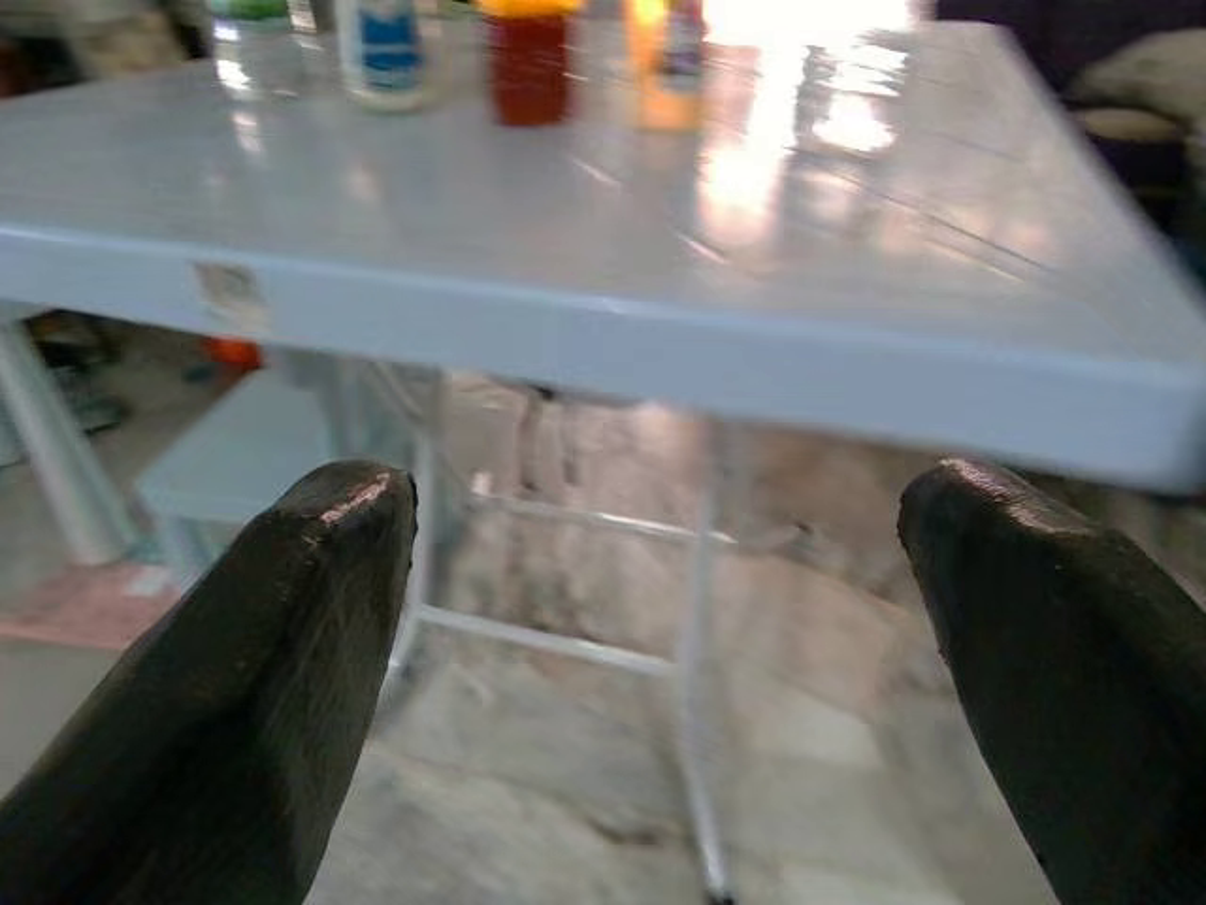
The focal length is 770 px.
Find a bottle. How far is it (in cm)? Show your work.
Position in the image: (389, 44)
Edge pixels: (339, 58), (422, 52)
Span in the image = √((422 − 339)² + (58 − 52)²) = 83 px
True span ≈ 5.9 cm
Distance from the camera = focal length × true span ÷ span in the image = 770 × 5.9 ÷ 83 = 54.7 cm
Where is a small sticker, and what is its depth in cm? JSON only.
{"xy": [228, 295], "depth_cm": 34.2}
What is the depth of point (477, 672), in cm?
103.4
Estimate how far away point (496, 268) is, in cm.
31.2
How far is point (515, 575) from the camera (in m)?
1.165
